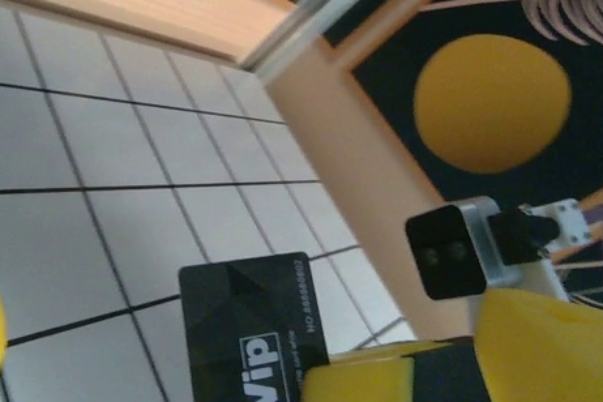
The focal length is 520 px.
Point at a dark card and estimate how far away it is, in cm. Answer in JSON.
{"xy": [252, 319], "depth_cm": 18.8}
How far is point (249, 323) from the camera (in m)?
0.19
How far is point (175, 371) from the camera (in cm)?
35.4
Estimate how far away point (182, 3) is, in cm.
65.0
